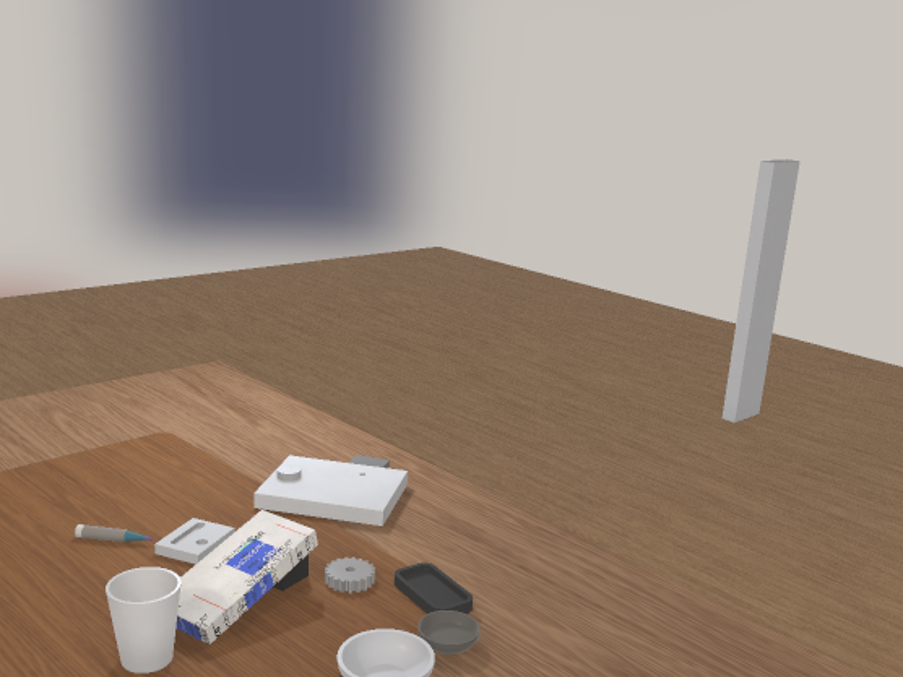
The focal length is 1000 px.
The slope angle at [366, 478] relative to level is 0 deg.
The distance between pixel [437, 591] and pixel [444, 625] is 6cm.
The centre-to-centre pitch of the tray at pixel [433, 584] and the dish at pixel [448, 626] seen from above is 8cm.
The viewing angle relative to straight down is 74 deg.
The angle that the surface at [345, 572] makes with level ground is 1 deg.
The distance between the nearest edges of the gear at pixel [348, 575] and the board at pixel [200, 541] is 14cm.
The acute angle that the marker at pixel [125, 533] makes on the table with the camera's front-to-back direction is 84 deg.
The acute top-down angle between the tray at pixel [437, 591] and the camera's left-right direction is 55 deg.
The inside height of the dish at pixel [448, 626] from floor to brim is 1cm.
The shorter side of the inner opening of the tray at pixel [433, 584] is 4cm.
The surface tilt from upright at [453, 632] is 89 deg.
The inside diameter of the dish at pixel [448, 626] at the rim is 6cm.
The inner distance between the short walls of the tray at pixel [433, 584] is 8cm.
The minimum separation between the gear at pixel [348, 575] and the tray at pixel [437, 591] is 2cm.
